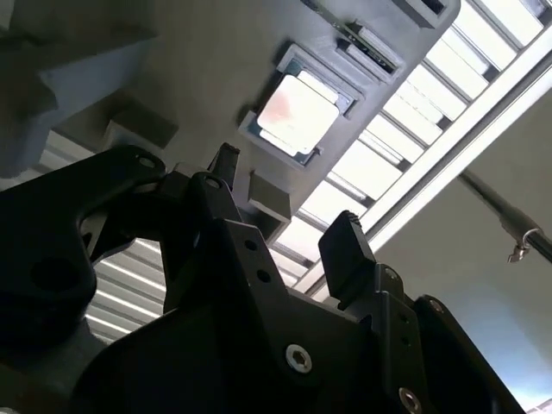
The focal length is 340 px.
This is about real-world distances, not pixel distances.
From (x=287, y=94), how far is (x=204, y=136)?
66 millimetres

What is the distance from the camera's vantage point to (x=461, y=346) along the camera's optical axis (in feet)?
0.311

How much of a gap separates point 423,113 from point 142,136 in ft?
0.615

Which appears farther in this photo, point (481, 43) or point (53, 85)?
point (481, 43)

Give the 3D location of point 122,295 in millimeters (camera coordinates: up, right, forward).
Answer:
(-85, -147, 325)

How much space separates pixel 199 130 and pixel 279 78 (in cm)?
6.4

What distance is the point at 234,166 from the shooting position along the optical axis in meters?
0.132

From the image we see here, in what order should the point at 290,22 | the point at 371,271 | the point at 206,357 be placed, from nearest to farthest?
the point at 206,357
the point at 371,271
the point at 290,22

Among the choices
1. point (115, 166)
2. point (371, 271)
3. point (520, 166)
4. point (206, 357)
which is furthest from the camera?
point (520, 166)

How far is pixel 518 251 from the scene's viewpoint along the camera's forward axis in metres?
0.415

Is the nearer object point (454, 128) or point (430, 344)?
point (430, 344)

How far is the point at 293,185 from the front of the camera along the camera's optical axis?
0.844 feet

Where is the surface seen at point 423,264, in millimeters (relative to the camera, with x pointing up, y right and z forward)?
(-96, 245, 562)

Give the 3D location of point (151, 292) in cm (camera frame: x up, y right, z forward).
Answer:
(-8.2, -11.8, 32.4)

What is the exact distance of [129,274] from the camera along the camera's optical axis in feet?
1.022

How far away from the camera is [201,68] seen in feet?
0.700

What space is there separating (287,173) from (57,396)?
0.694ft

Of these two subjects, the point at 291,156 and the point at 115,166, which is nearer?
the point at 115,166

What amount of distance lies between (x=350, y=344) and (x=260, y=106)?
177 millimetres

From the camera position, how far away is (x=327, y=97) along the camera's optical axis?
0.213m

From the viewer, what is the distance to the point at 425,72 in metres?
0.223

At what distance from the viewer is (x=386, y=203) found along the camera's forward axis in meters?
0.276

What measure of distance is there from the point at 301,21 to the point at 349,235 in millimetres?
138
